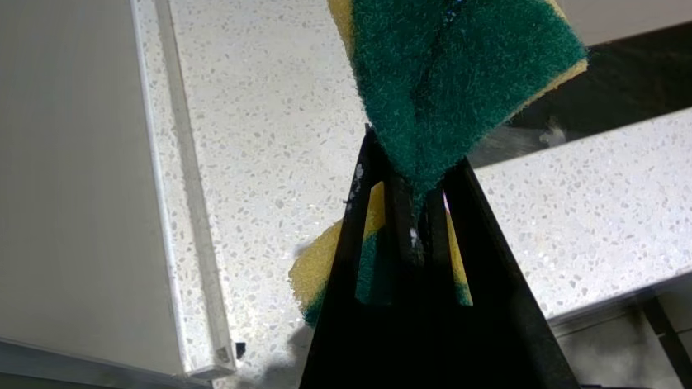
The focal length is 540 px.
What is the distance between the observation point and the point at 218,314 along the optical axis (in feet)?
0.969

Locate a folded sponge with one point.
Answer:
(447, 39)

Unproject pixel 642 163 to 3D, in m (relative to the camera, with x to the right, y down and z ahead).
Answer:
(0.184, -0.019, 0.325)

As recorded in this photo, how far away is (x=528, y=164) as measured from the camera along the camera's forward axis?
325 mm

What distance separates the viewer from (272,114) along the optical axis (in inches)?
14.01

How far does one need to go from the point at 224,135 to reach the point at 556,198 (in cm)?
21.1

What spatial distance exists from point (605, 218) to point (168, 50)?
29.3 centimetres

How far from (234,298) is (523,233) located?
0.555 ft

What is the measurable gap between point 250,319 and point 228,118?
13.2 centimetres

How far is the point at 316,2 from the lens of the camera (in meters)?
0.392

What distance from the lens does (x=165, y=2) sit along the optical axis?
1.260ft

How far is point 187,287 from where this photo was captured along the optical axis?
28.4 centimetres

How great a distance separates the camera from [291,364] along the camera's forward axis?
295mm

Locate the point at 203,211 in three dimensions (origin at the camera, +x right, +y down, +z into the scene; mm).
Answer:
(-84, 9, 322)

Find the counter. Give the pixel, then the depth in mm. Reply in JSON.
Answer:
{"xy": [262, 72], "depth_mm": 369}

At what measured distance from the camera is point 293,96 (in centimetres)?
36.1
